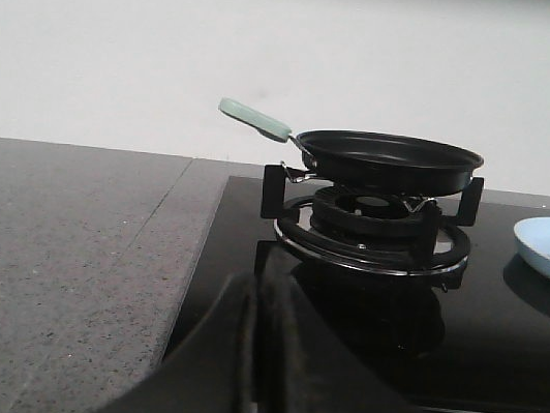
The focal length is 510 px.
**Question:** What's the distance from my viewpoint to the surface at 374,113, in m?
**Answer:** 0.724m

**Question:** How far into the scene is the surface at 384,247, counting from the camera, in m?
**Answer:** 0.429m

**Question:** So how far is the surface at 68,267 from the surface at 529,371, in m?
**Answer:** 0.310m

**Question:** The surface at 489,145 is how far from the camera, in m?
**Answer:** 0.738m

